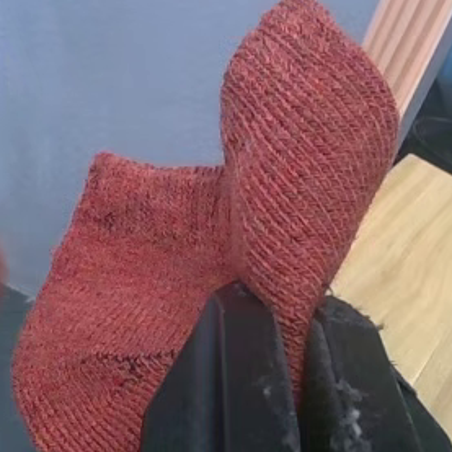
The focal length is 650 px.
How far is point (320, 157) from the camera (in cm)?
8.4
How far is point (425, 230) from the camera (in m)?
0.429
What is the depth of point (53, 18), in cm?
85.8
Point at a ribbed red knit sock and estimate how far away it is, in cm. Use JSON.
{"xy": [159, 237], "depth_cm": 12.1}
